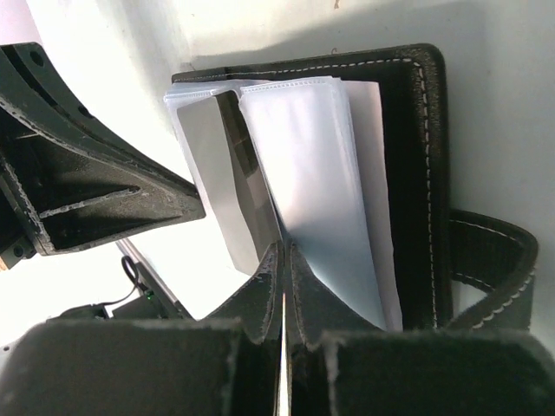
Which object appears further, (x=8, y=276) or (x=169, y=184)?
(x=8, y=276)

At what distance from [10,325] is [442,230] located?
861mm

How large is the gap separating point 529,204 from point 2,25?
29.30 inches

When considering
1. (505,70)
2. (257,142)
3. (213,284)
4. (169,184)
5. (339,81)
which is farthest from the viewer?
(213,284)

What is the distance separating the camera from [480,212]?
8.9cm

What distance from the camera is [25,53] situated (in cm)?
18.3

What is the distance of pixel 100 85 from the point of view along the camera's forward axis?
1.225 ft

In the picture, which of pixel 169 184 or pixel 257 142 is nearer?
pixel 257 142

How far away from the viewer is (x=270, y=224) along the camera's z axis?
0.157 metres

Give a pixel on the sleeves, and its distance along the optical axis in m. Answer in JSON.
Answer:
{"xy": [316, 173], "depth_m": 0.118}

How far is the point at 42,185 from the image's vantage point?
0.616 ft

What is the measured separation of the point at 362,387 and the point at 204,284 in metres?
0.318

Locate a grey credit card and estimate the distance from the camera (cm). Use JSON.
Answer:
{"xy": [212, 173], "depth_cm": 16.3}

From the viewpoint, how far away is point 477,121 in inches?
3.22

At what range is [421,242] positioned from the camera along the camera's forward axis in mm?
100

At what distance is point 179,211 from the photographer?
199mm

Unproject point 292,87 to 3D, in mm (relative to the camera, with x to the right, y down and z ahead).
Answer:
(4, -35, 108)

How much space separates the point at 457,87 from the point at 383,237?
4.7 centimetres

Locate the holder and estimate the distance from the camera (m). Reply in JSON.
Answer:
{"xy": [412, 173], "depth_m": 0.095}

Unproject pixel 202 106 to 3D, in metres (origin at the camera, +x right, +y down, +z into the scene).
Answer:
(-0.029, -0.040, 0.147)
